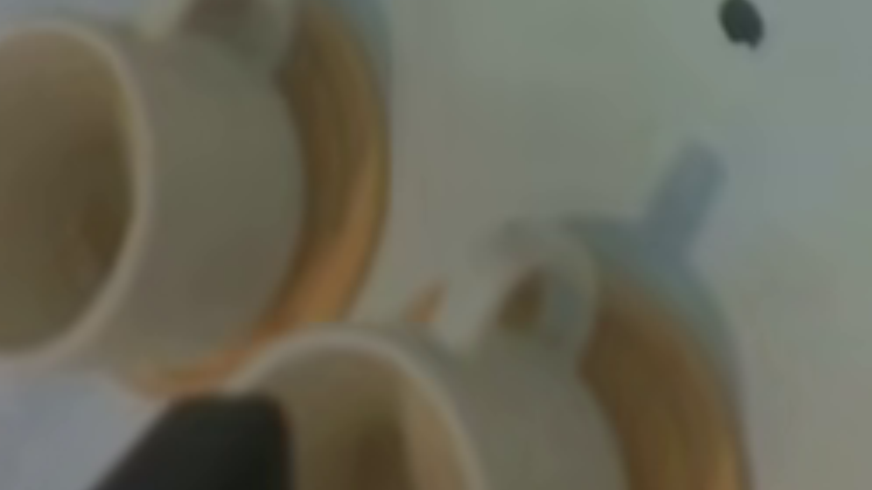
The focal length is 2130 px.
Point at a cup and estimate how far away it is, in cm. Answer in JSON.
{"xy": [106, 166], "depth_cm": 36.7}
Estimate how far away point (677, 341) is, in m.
0.31
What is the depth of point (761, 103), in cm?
30.9
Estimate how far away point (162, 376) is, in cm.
36.0
